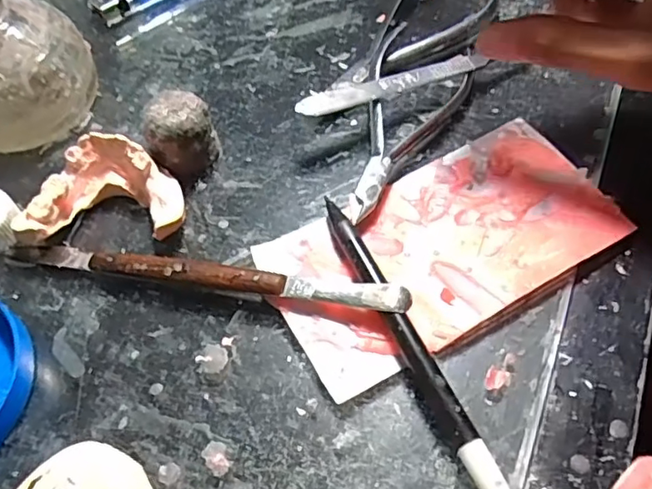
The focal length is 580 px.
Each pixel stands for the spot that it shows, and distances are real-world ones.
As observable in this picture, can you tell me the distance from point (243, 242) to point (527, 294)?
0.391ft

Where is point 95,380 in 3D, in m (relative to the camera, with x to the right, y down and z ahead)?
(-0.088, 0.052, 0.222)

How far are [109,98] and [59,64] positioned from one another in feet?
0.12

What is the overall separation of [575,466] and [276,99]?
21.3 cm

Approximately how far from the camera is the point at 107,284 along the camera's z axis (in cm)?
24.6

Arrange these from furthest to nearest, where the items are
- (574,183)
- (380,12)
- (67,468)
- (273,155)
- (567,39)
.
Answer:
(380,12) > (273,155) > (574,183) > (567,39) > (67,468)

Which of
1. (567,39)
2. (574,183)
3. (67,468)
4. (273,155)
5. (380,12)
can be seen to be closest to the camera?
(67,468)

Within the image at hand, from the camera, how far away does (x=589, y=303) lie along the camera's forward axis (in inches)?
9.07

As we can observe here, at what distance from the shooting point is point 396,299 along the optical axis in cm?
21.8

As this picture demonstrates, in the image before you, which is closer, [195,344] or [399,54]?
[195,344]

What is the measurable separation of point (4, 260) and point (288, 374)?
0.14 m

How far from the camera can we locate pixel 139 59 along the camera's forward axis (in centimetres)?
32.8

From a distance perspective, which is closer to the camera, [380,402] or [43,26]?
[380,402]

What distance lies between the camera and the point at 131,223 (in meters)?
0.26

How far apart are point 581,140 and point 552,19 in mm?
79

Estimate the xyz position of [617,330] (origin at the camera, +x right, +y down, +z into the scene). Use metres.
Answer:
(0.111, 0.033, 0.223)

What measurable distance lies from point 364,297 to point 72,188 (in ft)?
0.46

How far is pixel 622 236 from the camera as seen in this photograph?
23.9cm

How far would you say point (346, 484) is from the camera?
0.20m

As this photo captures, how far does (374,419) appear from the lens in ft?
0.69

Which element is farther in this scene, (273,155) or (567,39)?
(273,155)

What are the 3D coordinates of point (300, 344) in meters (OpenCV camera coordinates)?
(-0.010, 0.038, 0.222)

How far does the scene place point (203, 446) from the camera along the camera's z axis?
208mm
